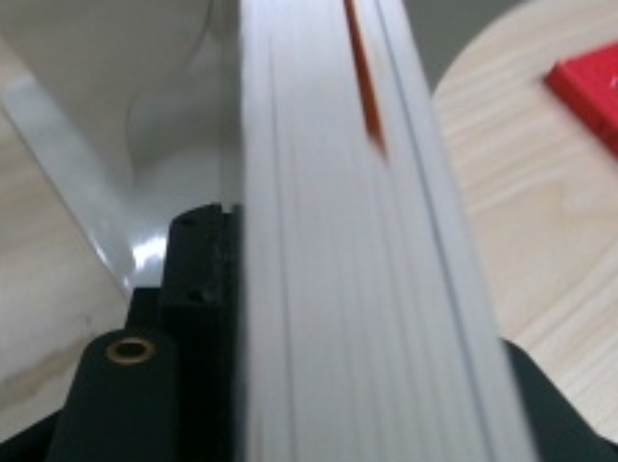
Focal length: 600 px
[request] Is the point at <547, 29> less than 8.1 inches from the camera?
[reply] Nope.
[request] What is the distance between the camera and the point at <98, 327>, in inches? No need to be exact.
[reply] 7 inches.
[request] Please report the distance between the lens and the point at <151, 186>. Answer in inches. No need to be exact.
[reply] 8 inches.
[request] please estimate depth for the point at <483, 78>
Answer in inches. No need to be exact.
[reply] 10 inches.
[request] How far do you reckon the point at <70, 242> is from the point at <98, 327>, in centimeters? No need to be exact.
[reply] 3 centimeters.
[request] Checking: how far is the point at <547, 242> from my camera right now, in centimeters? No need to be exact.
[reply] 22 centimeters.
